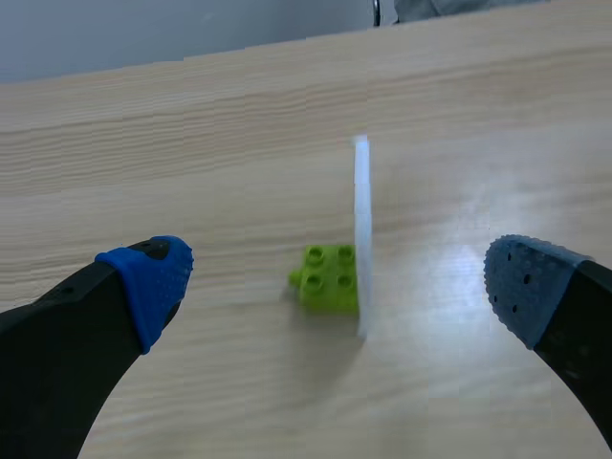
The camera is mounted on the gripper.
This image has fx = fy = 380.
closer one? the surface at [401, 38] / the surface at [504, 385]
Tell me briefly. the surface at [504, 385]
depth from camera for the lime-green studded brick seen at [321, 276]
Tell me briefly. The depth is 8.1 inches.
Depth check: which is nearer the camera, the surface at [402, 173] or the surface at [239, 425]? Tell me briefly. It looks like the surface at [239, 425] is nearer.
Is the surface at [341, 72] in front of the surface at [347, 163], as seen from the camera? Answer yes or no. no
